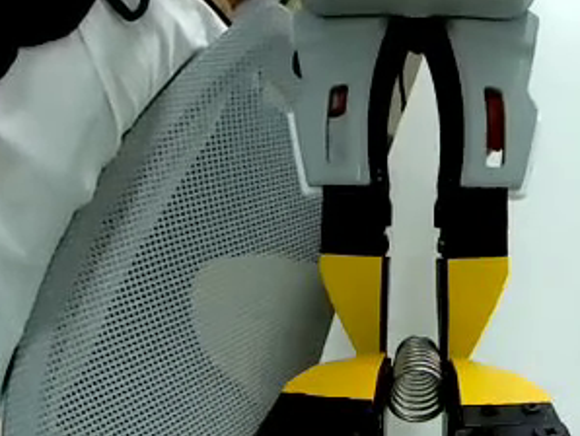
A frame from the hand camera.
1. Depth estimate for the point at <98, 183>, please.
Close to 22.5 centimeters.
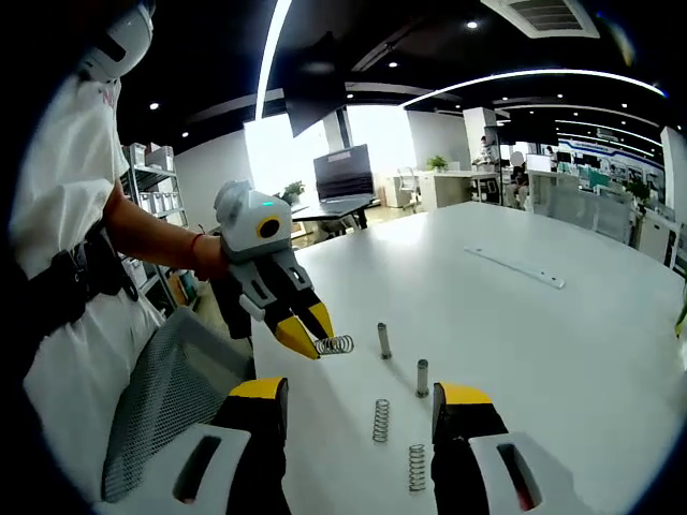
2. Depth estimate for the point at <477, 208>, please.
Close to 97.4 centimeters.
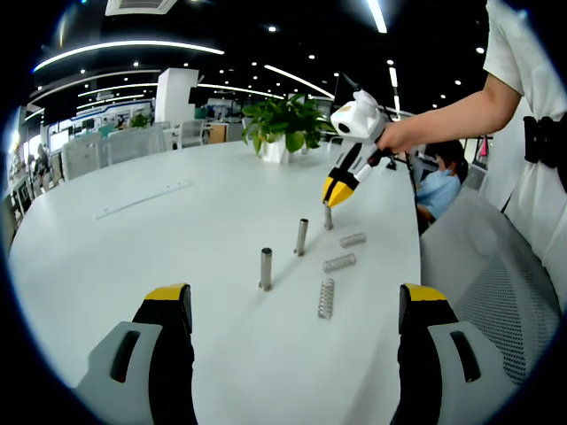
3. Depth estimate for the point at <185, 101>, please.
Close to 441.4 centimeters.
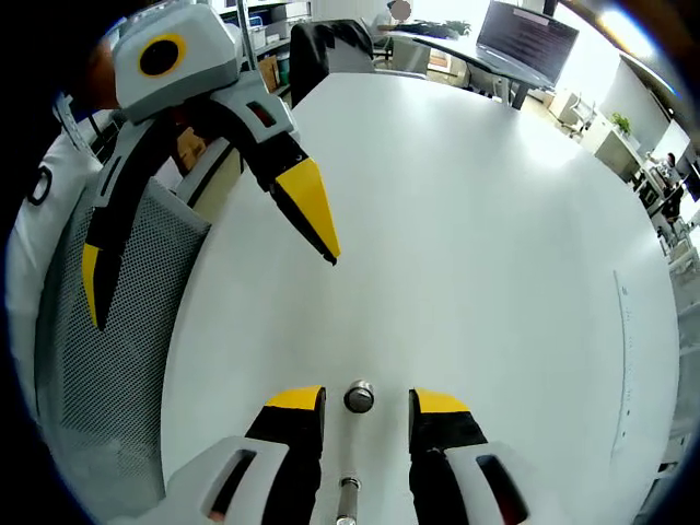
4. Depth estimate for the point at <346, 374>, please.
Close to 16.3 centimeters.
